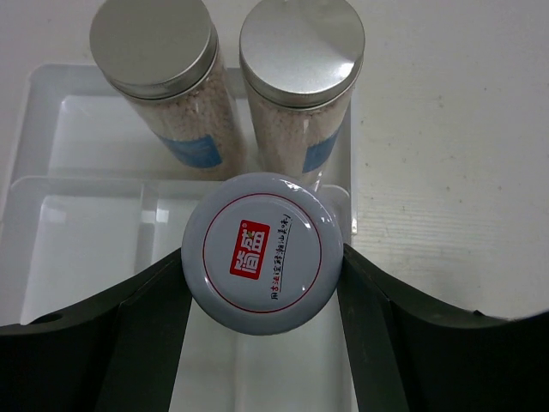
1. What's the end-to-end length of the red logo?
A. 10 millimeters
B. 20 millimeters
B
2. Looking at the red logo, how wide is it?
11 millimeters
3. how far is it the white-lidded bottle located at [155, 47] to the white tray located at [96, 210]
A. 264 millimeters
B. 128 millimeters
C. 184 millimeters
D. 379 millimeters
C
